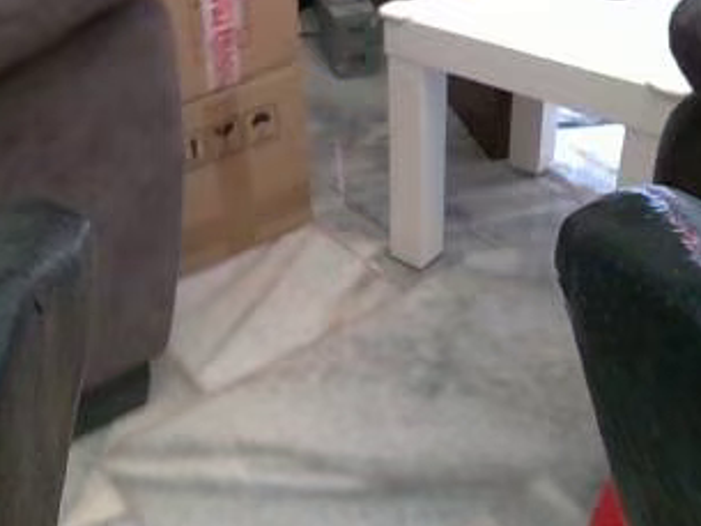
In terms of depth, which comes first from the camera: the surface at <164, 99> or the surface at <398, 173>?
the surface at <164, 99>

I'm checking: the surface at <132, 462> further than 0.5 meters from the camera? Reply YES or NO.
YES

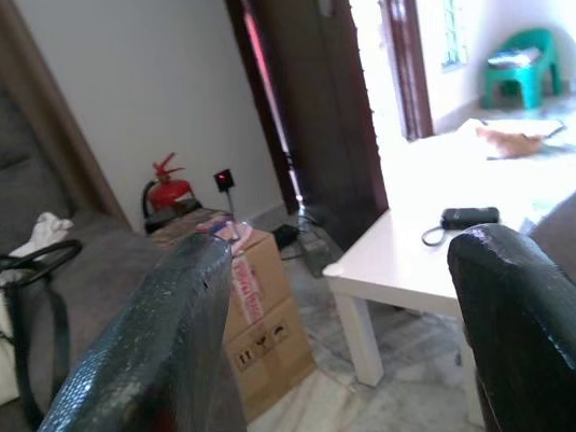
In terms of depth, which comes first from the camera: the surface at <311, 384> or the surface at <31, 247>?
the surface at <31, 247>

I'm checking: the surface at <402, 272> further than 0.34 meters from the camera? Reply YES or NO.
YES

